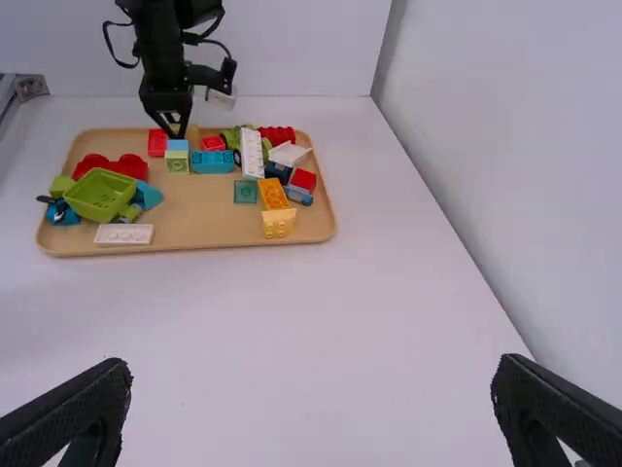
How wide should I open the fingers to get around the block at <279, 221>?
4.1 centimeters
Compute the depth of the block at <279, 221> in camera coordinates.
50.0 centimeters
